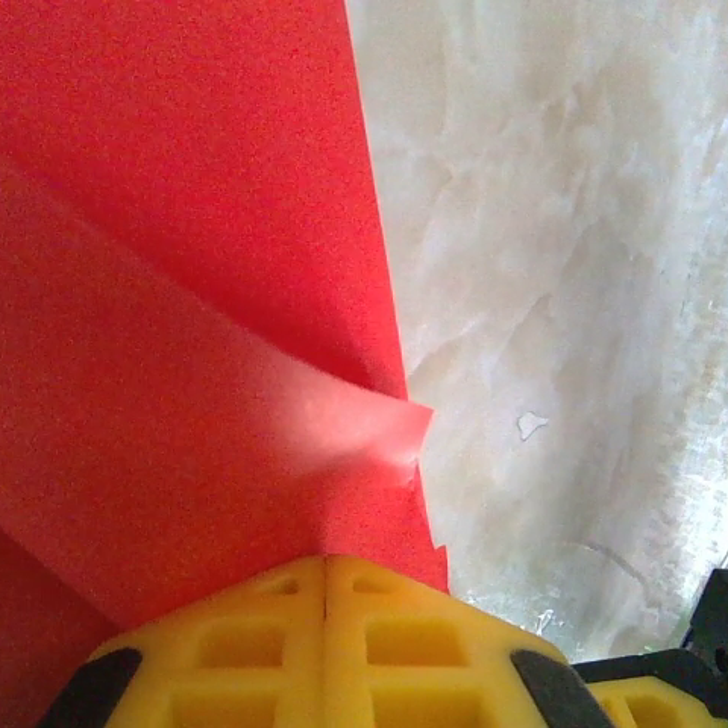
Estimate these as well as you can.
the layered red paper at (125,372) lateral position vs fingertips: Left: 2 cm
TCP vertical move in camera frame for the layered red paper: Up
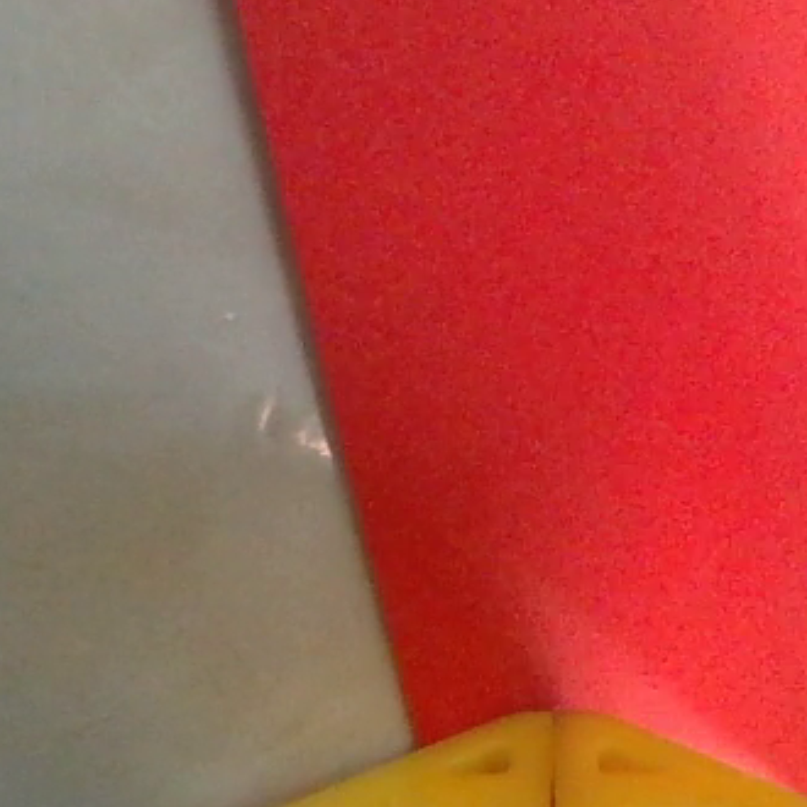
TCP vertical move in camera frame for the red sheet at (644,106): Up
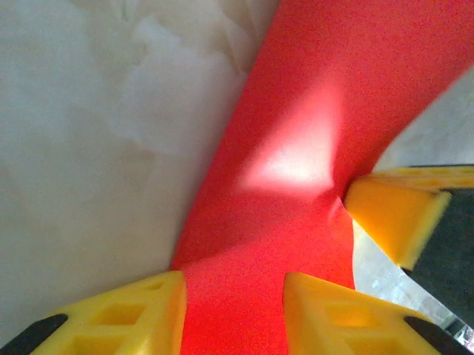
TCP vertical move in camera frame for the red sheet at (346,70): Up
